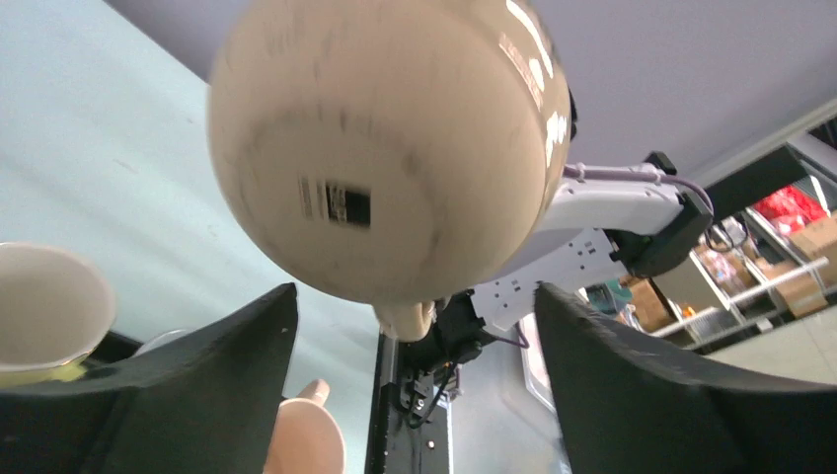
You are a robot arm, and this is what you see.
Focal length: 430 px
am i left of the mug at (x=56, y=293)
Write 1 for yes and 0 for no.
0
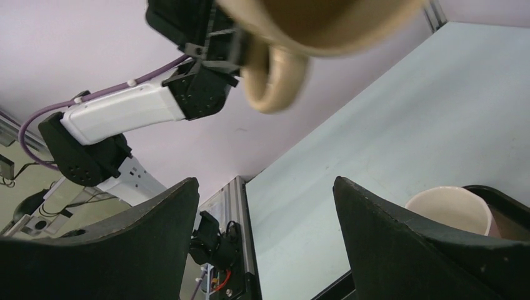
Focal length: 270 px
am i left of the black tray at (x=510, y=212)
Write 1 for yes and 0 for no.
1
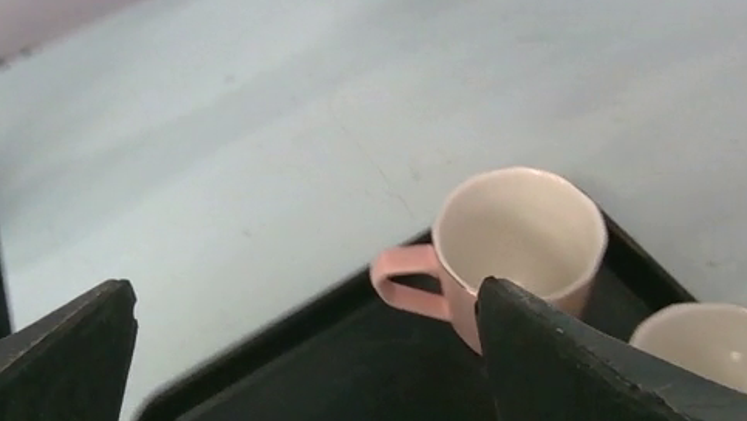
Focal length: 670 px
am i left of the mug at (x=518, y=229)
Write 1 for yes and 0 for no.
1
